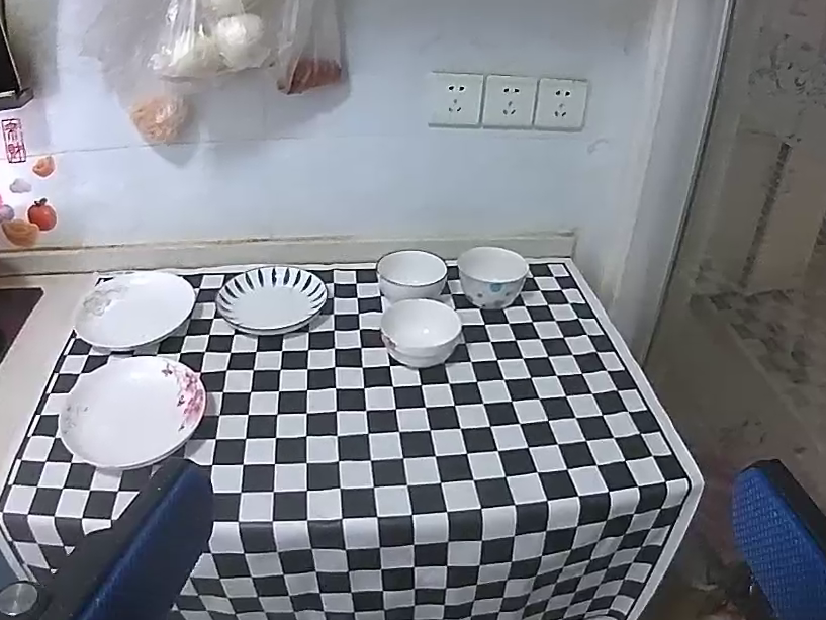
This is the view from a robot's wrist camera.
Query: Looking at the picture, what's the actual width of the white bowl at (418, 330)?
Result: About 5.0 in
Query: How far does the camera sit from the black-and-white checkered cloth at (502, 494)?
Result: About 29.6 in
Query: Tell me how far into the scene the white bowl at (418, 330) sits, measured from the camera.
Result: About 39.2 in
